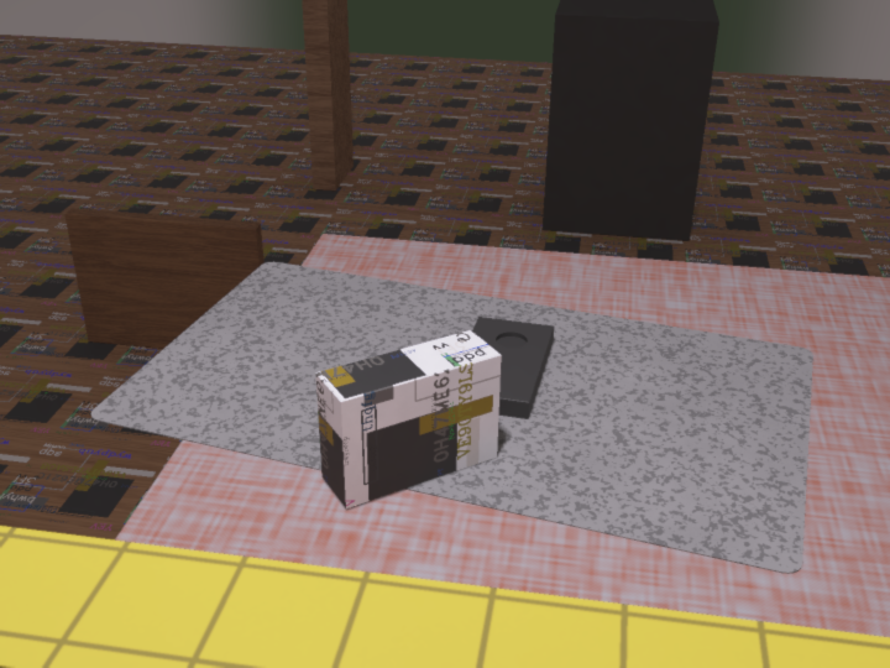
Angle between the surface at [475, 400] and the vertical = 0 deg
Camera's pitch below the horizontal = 29 deg
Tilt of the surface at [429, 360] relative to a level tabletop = 0 deg
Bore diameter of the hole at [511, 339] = 1.0 inches
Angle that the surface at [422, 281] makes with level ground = 2 deg
